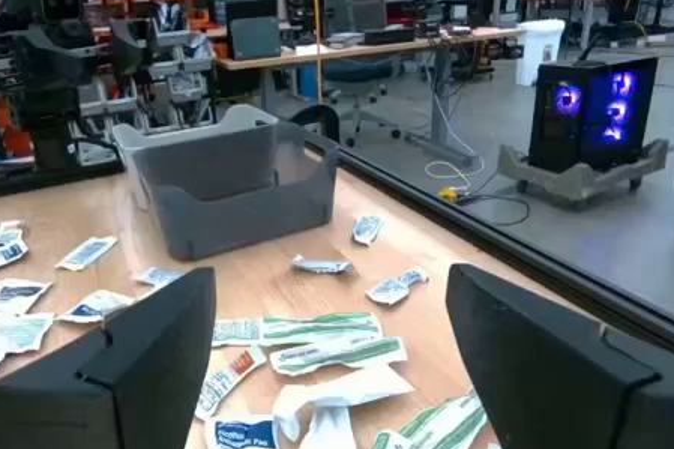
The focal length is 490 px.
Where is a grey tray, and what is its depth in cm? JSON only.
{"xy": [215, 168], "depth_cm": 58.1}
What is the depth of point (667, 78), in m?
3.478
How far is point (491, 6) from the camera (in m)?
3.664
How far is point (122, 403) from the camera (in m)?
0.060
